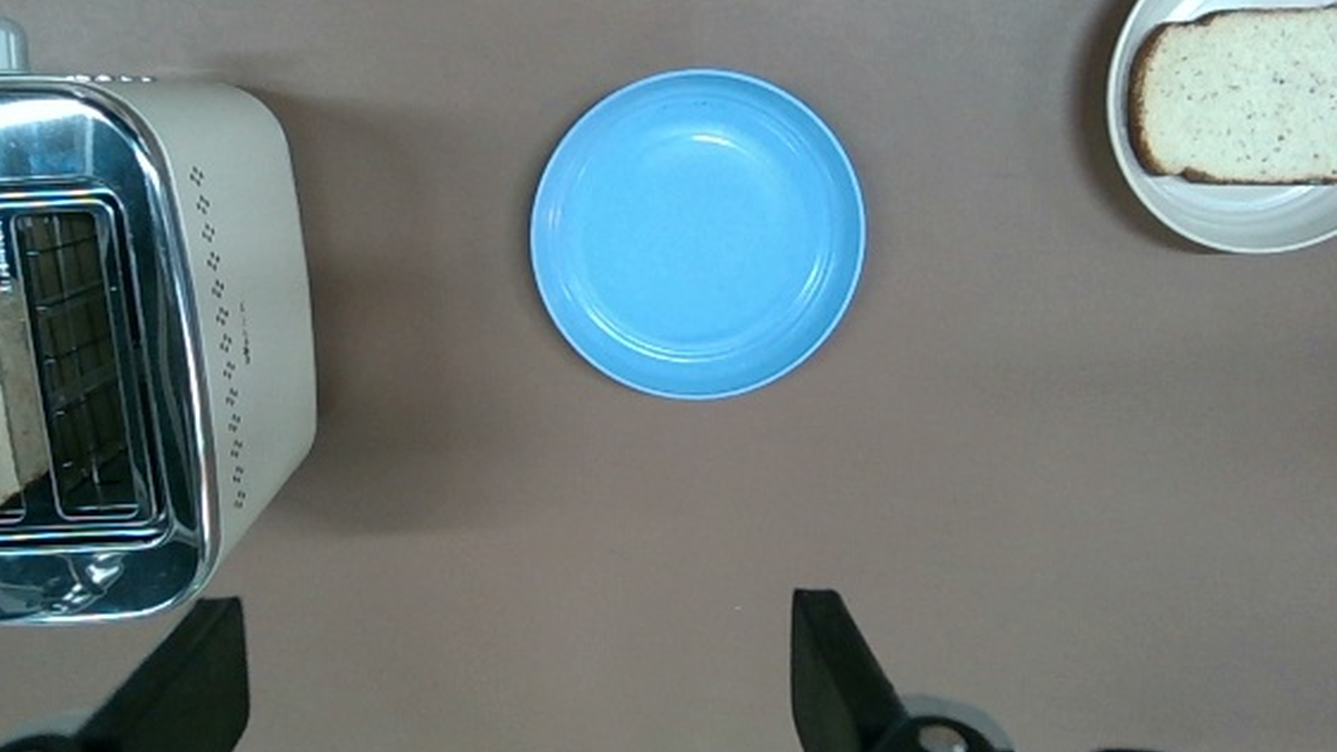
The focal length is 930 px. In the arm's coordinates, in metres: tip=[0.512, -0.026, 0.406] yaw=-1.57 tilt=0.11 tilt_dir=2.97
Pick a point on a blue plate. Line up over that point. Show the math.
Blue plate: pixel (700, 215)
Going straight down, the gripper lands at: (579, 231)
Error right in the picture ≈ 0.074 m
Error up in the picture ≈ 0.008 m
Picture right, in the arm's axes = (cos(yaw), sin(yaw)) = (cos(-1.57), sin(-1.57)) = (0.001, -1.000)
Picture up, in the arm's axes = (-sin(yaw), cos(yaw)) = (1.000, 0.001)
Move = error right × picture right + error up × picture up = 0.074 × (0.001, -1.000) + 0.008 × (1.000, 0.001) = (0.008, -0.074) m
Target = tip + move = (0.512, -0.026) + (0.008, -0.074) = (0.520, -0.100) m
Length of the move = √(0.008² + (-0.074)²) = 0.074 m
Lined up before moving (within 0.02 m)? 0.074 ≥ 0.02, so no
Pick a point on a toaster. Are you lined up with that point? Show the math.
Toaster: pixel (124, 205)
Going straight down, the gripper lands at: (579, 231)
Error right in the picture ≈ -0.188 m
Error up in the picture ≈ 0.044 m
Picture right, in the arm's axes = (cos(yaw), sin(yaw)) = (cos(-1.57), sin(-1.57)) = (0.001, -1.000)
Picture up, in the arm's axes = (-sin(yaw), cos(yaw)) = (1.000, 0.001)
Move = error right × picture right + error up × picture up = -0.188 × (0.001, -1.000) + 0.044 × (1.000, 0.001) = (0.044, 0.188) m
Target = tip + move = (0.512, -0.026) + (0.044, 0.188) = (0.556, 0.162) m
Length of the move = √(0.044² + 0.188²) = 0.193 m
Lined up (within 0.02 m)? 0.193 ≥ 0.02, so no
